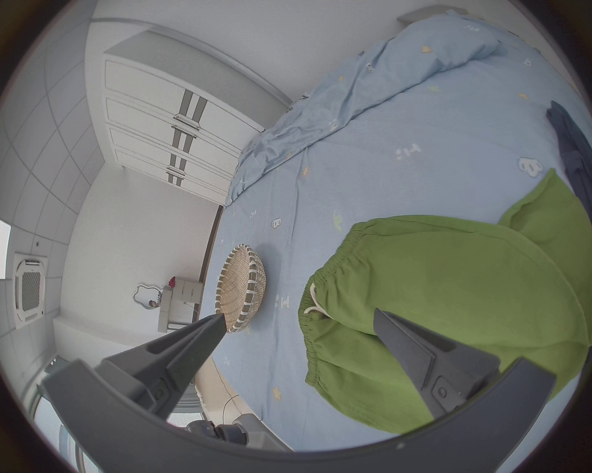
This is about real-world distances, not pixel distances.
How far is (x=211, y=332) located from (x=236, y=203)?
996 mm

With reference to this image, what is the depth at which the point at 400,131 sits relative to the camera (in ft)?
0.871

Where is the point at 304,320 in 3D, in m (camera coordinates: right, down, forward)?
(0.017, 0.148, 0.262)

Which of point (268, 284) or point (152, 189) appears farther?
point (152, 189)

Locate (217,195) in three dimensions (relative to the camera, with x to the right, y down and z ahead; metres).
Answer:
(-1.056, -0.562, 1.991)

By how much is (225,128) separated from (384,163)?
1.243 metres

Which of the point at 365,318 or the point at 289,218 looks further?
the point at 289,218

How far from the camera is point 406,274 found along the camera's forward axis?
0.568 feet

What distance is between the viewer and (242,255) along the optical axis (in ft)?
1.828

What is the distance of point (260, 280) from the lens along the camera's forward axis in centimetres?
39.9

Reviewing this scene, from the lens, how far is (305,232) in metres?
0.399

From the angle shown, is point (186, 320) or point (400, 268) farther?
point (186, 320)

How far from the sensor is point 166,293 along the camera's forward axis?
7.258 ft

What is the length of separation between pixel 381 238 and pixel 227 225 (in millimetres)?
944

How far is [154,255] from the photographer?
2217mm

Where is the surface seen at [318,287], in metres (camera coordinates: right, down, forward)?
(0.040, 0.086, 0.263)

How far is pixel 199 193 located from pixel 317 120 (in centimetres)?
203.6

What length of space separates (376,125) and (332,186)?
19.8 centimetres

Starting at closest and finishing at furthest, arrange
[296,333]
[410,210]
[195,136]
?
[410,210]
[296,333]
[195,136]

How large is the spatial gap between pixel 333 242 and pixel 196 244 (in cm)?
306.8

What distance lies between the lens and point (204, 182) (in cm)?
171.4

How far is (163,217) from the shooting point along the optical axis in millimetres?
2311

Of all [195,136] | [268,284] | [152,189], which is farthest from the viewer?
[152,189]
